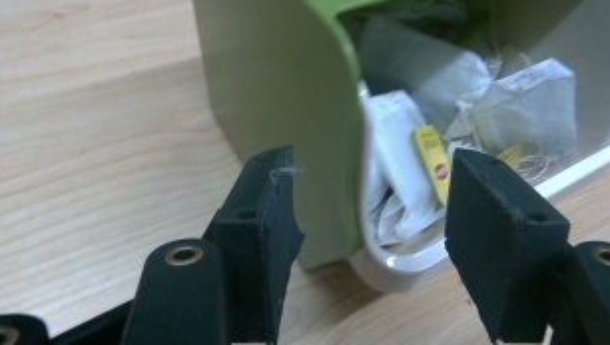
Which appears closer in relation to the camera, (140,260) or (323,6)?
(323,6)

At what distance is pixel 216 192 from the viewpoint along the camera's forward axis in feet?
0.744

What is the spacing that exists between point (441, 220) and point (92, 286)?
0.151 meters

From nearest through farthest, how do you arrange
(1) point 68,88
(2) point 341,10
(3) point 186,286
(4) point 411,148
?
(3) point 186,286 < (2) point 341,10 < (4) point 411,148 < (1) point 68,88

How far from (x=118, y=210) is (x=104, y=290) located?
0.136ft

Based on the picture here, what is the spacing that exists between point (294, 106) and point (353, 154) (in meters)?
0.032

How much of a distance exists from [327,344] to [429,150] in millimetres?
91

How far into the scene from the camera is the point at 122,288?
0.194m

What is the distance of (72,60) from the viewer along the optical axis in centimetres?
28.8

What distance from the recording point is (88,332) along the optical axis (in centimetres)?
6.5

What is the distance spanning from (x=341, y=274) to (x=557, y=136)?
0.112 m

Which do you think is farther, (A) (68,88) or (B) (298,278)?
(A) (68,88)

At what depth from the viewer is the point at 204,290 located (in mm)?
64

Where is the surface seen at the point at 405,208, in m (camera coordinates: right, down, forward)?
(0.037, 0.013, 0.158)

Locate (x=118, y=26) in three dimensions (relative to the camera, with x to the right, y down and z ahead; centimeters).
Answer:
(-13.1, -10.3, 31.4)

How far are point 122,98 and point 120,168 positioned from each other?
5.5 cm

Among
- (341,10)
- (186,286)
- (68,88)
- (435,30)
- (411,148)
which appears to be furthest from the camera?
(68,88)

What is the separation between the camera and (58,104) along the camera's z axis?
26.2 centimetres

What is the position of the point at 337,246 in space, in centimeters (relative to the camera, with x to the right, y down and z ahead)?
(1.1, 2.4, 14.4)

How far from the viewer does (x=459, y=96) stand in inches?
6.80

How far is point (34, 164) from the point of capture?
0.234 m

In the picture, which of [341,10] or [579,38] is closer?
[341,10]

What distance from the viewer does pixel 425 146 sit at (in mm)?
163
